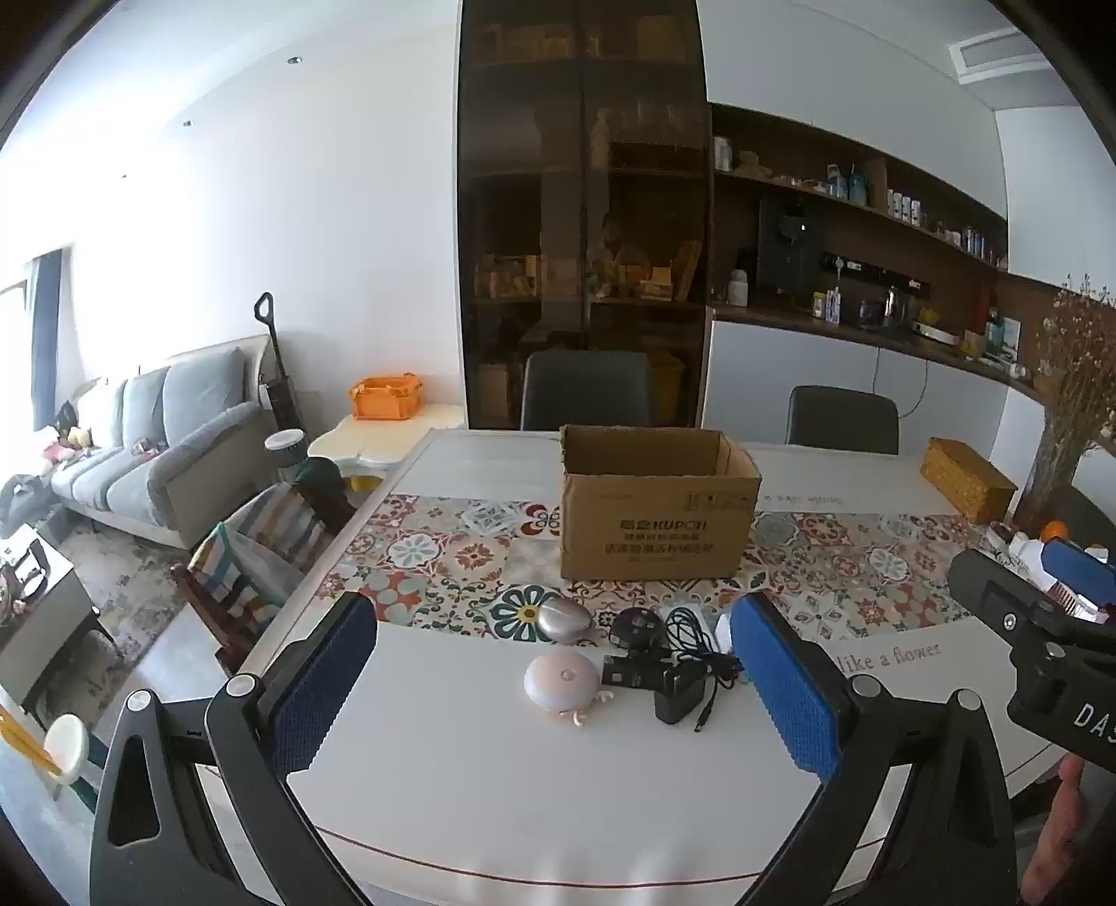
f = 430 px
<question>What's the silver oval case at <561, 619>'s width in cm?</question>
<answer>5.8 cm.</answer>
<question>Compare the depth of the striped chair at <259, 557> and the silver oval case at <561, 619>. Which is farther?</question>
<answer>The striped chair.</answer>
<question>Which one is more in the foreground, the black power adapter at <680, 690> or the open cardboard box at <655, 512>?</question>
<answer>The black power adapter.</answer>
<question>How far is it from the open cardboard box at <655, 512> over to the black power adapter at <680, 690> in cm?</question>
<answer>20.1 cm.</answer>
